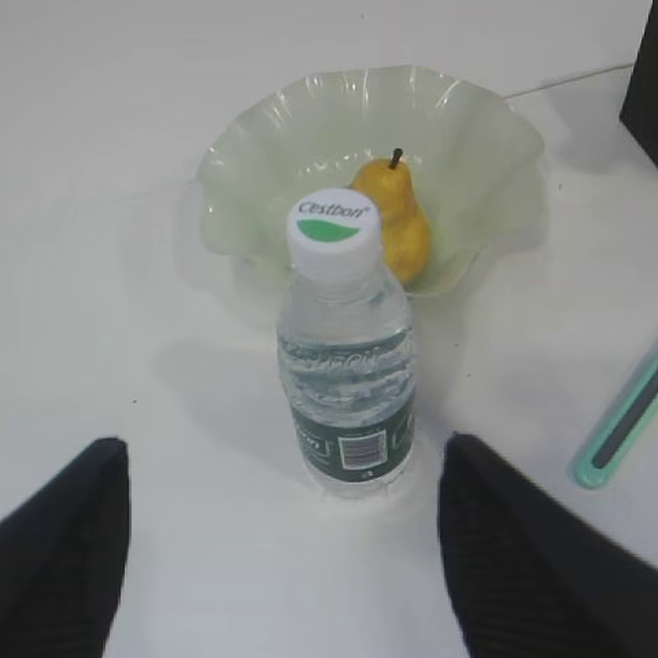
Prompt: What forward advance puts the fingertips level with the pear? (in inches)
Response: 10.9

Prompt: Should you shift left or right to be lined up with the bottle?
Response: right

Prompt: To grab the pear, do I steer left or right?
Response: right

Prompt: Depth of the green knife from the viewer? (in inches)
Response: 13.8

